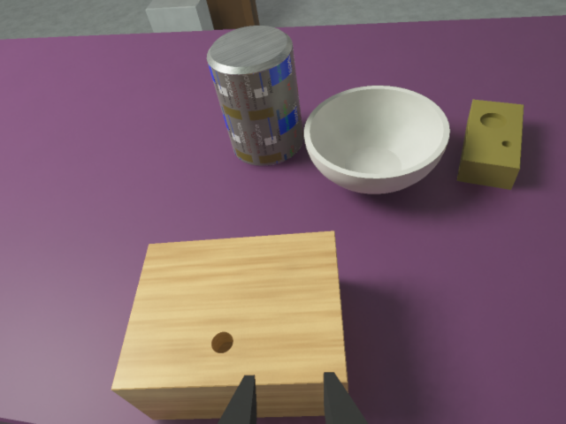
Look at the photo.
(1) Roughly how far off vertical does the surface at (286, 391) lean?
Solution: Approximately 0°
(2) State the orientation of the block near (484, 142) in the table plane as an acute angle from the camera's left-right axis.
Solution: Approximately 69°
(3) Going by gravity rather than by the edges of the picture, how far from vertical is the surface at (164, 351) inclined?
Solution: Approximately 90°
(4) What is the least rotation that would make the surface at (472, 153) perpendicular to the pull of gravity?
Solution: Approximately 0°
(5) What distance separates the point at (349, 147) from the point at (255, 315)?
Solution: Approximately 218mm
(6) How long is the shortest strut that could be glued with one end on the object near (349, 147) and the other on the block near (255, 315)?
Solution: Approximately 63mm
